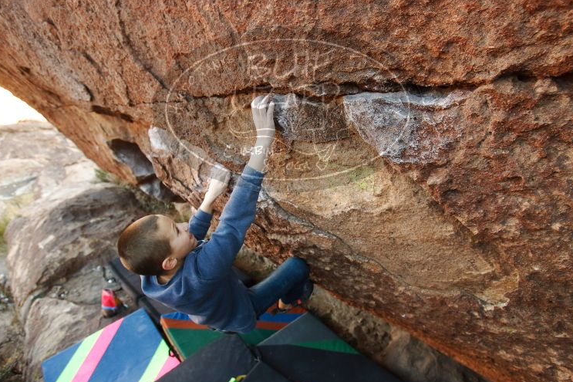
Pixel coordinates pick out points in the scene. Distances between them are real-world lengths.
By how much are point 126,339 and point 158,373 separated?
355 millimetres

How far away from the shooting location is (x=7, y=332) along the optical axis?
297 cm

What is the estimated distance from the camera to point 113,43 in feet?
4.91

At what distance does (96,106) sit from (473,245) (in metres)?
2.05

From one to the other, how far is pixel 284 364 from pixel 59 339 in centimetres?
166

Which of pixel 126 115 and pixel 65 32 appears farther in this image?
pixel 126 115

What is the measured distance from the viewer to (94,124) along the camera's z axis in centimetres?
270

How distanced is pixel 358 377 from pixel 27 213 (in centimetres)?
374

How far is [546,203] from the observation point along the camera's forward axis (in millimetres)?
954

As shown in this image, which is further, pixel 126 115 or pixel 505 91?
pixel 126 115

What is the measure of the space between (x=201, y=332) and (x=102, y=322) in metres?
0.87

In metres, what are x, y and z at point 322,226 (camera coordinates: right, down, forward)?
(0.15, 0.15, 1.55)

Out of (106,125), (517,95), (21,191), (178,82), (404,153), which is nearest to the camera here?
(517,95)

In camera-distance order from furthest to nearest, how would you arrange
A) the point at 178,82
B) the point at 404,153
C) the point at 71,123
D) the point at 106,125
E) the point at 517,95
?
the point at 71,123 → the point at 106,125 → the point at 178,82 → the point at 404,153 → the point at 517,95

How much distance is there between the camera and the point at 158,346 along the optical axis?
7.46 ft

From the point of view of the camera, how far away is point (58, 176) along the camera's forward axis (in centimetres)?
490

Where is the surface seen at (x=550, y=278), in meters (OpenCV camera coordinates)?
(0.79, 0.26, 1.11)

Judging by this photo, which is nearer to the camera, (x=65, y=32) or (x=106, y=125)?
(x=65, y=32)

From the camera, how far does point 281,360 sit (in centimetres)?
207

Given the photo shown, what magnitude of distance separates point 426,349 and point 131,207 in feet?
9.81

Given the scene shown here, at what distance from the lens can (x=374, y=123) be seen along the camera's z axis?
1063mm

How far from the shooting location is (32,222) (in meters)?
3.62

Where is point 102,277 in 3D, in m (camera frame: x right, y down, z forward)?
(-1.56, 0.73, 3.14)
